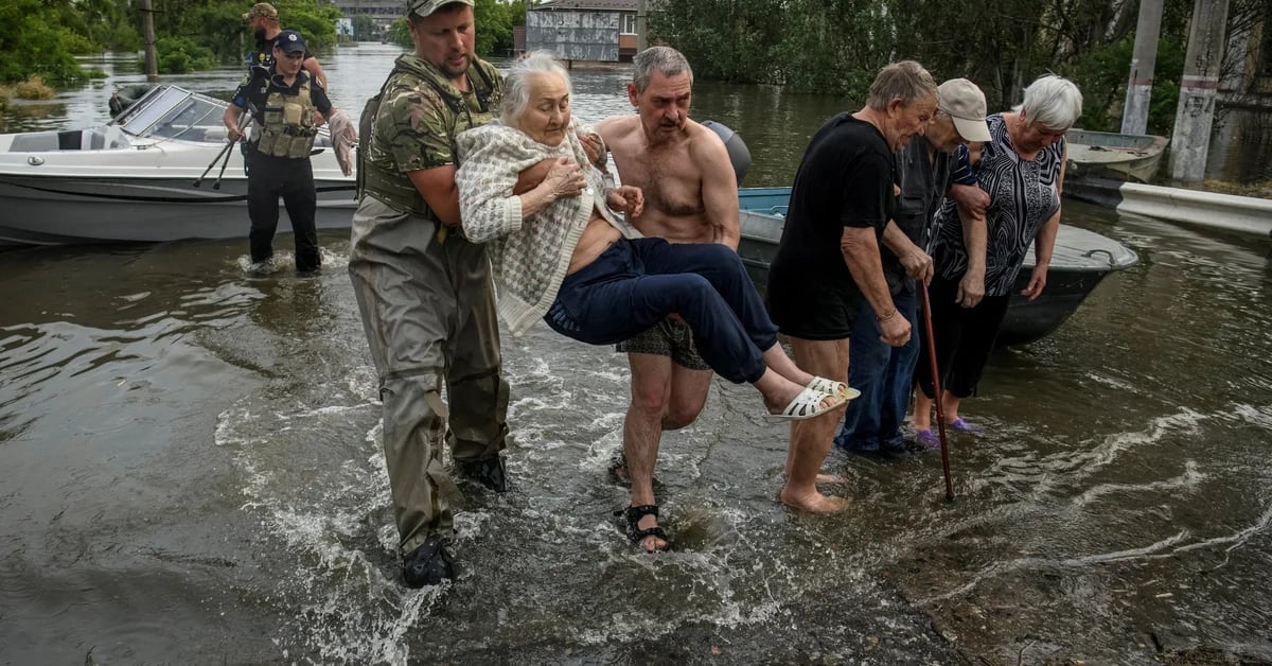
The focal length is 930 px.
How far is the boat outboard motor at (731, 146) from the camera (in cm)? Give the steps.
Edge pixels: (705, 120), (742, 182)
True span: about 36.5 cm
Span in pixels = sqrt((742 - 705)^2 + (182 - 120)^2) = 72 px
Depth = focal length * true span / span in pixels = 930 * 36.5 / 72 = 471.5 cm
